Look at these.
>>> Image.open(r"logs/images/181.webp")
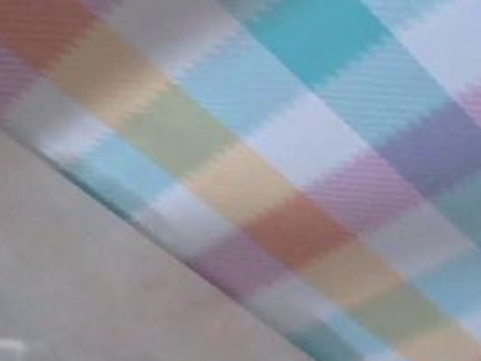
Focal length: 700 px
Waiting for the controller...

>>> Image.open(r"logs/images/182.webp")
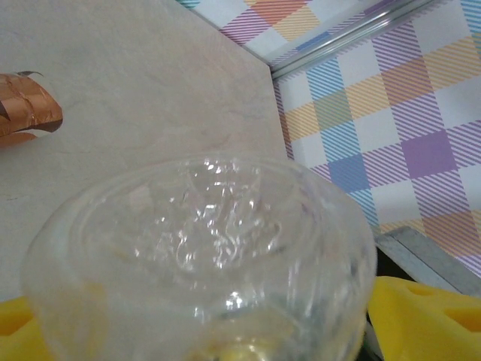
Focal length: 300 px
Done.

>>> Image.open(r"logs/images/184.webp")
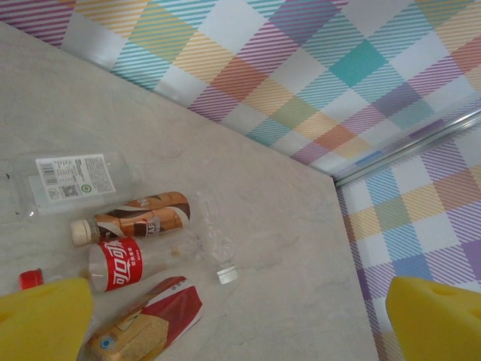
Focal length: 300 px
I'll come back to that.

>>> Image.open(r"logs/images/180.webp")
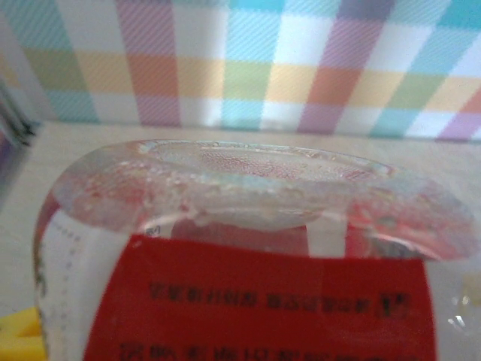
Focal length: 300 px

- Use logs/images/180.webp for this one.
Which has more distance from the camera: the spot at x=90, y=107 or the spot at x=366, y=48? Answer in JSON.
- {"result": "spot at x=90, y=107"}
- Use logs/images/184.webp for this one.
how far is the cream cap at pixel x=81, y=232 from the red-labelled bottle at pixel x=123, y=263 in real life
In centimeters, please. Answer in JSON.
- {"result_cm": 7.1}
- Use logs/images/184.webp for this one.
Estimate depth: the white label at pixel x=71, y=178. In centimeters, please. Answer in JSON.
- {"result_cm": 37.7}
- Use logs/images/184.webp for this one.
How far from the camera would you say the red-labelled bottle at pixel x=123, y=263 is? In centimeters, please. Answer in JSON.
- {"result_cm": 36.3}
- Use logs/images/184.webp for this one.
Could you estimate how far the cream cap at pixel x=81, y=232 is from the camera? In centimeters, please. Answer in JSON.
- {"result_cm": 37.7}
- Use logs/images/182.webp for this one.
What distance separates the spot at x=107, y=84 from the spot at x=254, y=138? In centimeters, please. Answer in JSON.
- {"result_cm": 34.4}
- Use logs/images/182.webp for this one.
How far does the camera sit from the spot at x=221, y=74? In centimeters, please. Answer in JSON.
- {"result_cm": 60.0}
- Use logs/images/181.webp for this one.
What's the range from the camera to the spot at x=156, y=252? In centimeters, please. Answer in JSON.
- {"result_cm": 76.0}
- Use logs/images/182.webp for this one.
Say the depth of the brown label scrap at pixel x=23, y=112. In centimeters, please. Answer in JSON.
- {"result_cm": 23.2}
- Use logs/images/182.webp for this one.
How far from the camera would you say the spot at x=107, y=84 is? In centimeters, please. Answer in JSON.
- {"result_cm": 37.4}
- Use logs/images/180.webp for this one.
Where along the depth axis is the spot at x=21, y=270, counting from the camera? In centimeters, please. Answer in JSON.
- {"result_cm": 44.3}
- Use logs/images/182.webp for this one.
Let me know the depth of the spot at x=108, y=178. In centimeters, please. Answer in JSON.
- {"result_cm": 34.5}
